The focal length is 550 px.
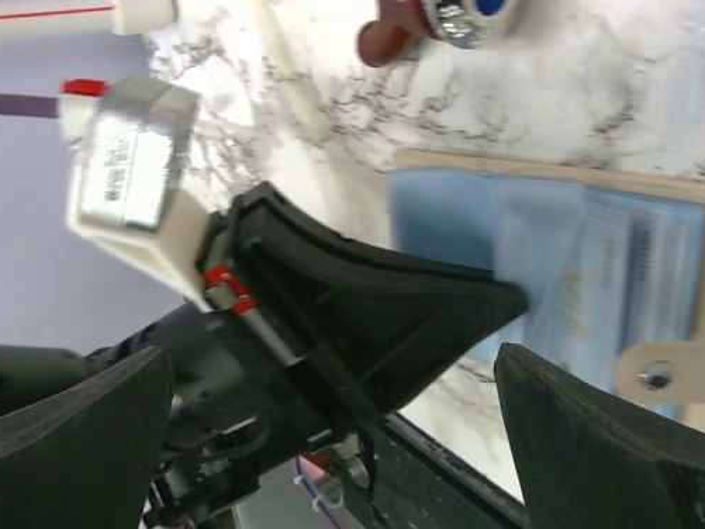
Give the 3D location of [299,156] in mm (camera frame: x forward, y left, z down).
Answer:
(370, 35, -71)

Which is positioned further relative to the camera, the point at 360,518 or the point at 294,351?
the point at 360,518

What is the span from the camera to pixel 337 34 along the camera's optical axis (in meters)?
0.297

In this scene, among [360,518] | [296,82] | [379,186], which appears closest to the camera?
[379,186]

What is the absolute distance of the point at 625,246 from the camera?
19.2 cm

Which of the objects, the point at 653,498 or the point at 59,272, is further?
the point at 59,272

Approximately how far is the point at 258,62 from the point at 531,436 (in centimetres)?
32.7

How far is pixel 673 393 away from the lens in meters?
0.153

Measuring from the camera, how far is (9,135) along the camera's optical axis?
54.9 centimetres

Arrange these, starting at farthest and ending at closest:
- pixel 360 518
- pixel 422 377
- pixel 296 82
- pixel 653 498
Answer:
pixel 360 518
pixel 296 82
pixel 422 377
pixel 653 498

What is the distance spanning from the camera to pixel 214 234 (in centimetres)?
20.9

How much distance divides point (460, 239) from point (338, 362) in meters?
0.084

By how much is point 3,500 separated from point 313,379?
0.147m

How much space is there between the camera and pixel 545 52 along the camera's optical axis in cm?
20.2

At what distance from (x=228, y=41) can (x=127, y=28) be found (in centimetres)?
9.9

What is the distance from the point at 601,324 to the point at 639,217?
0.143 ft

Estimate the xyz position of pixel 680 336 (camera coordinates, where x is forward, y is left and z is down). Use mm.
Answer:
(189, -114, 25)

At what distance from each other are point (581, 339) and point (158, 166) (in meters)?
0.167

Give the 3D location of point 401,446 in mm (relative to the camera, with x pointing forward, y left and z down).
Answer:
(385, -35, 129)

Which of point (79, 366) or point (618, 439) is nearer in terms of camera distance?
point (618, 439)

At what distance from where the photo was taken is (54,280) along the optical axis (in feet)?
2.010

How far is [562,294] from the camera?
216 millimetres

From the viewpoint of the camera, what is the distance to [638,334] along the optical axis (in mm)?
198
